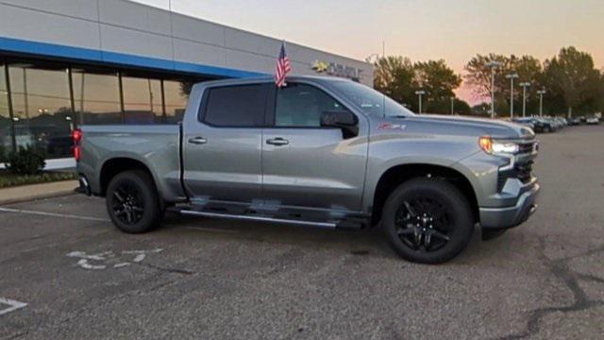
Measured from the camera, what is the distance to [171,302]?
4355mm

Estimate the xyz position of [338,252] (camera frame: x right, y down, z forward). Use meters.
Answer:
(0.43, 0.97, 5.80)

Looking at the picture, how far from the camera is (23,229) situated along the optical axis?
761 cm

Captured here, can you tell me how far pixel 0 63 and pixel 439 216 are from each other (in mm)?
14637

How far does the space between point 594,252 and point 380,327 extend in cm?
326

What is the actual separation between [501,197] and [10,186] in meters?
11.6

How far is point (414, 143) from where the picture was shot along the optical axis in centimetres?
518

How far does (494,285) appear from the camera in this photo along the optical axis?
4.59 m

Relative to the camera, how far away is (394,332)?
12.1ft

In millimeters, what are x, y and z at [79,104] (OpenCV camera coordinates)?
(-7710, -2275, 17078)

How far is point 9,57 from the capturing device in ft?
47.4

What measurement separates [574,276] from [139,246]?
498 cm

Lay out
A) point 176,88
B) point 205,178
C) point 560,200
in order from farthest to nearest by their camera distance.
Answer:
point 176,88, point 560,200, point 205,178

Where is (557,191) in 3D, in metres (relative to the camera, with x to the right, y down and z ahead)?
(5.23, 0.43, 10.08)

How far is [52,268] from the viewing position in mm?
5465

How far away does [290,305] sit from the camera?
4234mm

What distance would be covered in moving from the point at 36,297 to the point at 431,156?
4.08 meters

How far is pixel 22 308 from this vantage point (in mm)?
4320

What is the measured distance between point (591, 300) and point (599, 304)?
9cm

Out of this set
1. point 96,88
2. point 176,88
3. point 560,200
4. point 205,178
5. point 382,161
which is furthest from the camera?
point 176,88

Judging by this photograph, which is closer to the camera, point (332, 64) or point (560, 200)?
point (560, 200)

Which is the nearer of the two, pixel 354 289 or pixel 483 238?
pixel 354 289

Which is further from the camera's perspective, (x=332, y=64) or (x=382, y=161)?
(x=332, y=64)
